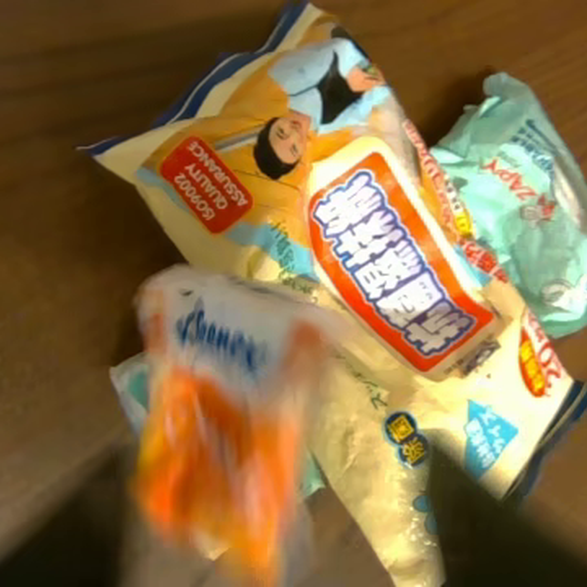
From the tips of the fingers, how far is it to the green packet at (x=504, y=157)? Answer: 21.4 centimeters
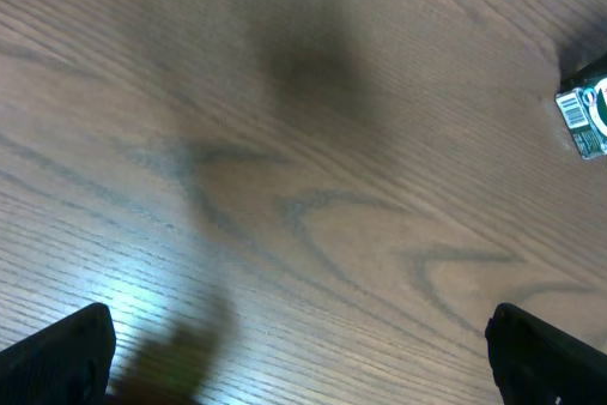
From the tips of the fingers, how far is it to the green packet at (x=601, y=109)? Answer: 36.9 centimeters
